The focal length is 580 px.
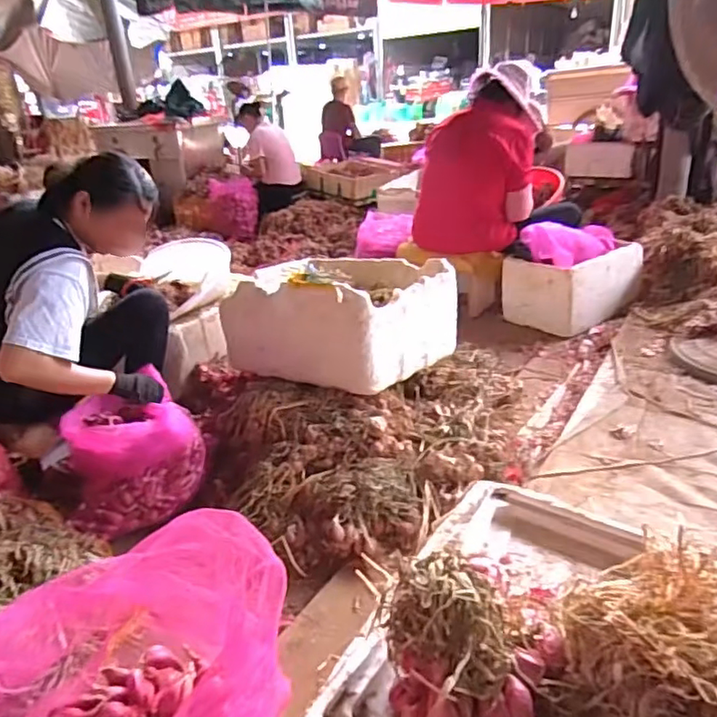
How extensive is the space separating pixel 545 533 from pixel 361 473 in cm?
60.0

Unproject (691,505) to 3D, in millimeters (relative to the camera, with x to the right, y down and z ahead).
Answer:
(724, 318, 1261)

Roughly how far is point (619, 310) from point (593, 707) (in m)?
2.036

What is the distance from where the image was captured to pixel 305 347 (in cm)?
155.6

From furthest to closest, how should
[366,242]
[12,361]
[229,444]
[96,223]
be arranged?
[366,242]
[229,444]
[96,223]
[12,361]

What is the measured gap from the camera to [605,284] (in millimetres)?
2186

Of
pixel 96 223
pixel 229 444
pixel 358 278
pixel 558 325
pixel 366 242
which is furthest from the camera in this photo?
pixel 366 242

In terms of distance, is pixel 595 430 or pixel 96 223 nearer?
pixel 96 223

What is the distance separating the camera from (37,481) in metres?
1.538

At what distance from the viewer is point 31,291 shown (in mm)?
1233

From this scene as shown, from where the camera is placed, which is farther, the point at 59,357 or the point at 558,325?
the point at 558,325

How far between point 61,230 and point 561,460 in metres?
1.313

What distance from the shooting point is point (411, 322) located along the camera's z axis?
5.027 feet

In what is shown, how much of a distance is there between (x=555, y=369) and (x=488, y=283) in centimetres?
58.5

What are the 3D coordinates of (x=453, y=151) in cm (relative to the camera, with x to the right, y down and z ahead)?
(36.4, -79.4, 222.8)

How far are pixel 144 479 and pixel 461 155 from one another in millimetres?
1636

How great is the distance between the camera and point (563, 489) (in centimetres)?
132.6

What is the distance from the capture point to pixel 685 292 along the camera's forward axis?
85.07 inches

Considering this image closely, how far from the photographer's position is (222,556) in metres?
0.527

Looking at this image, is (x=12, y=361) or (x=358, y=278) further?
(x=358, y=278)

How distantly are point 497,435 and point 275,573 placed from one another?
1095mm

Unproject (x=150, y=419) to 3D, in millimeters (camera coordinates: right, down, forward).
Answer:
(-473, 138, 1318)

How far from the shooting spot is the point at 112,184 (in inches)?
51.38
